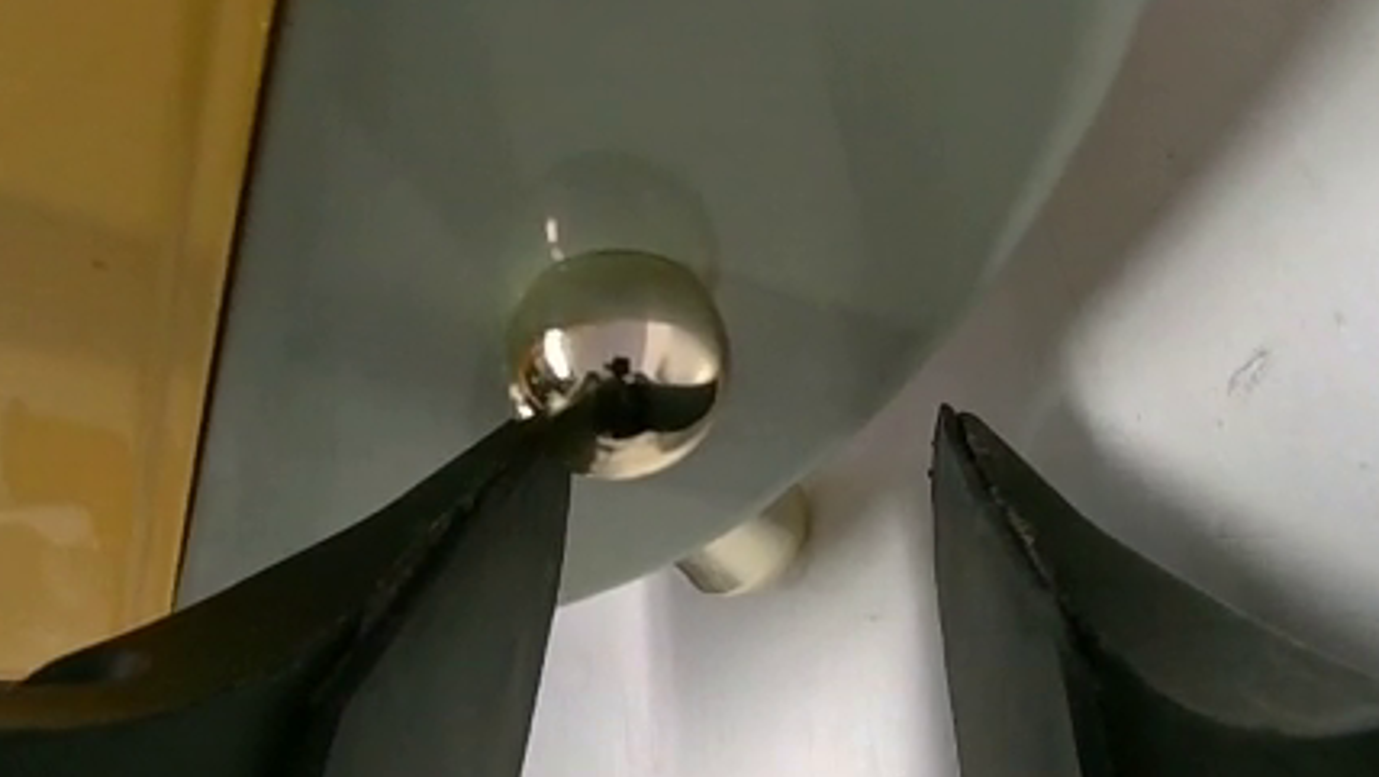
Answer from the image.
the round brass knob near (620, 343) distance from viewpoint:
12.0 centimetres
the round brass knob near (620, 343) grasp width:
2.1 centimetres
